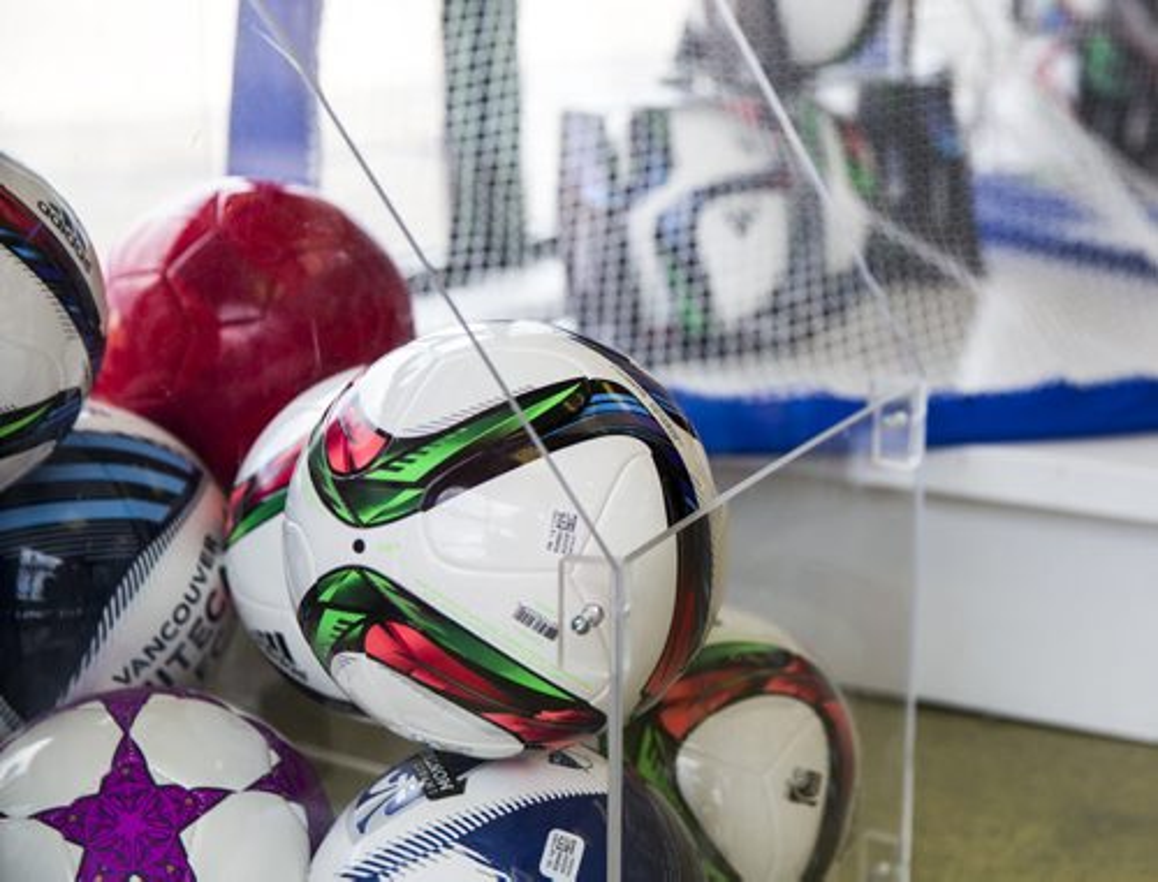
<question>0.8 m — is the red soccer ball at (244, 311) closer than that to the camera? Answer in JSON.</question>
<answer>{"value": false}</answer>
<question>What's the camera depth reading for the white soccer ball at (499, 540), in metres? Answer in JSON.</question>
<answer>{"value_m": 1.4}</answer>
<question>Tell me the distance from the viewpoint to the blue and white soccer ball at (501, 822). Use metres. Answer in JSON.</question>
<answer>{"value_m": 1.5}</answer>
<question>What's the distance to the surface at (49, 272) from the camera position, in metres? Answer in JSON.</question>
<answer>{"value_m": 1.6}</answer>
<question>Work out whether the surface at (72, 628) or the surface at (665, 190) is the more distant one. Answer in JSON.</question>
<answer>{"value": "surface at (665, 190)"}</answer>
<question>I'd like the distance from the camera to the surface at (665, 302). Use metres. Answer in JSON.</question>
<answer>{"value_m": 2.3}</answer>
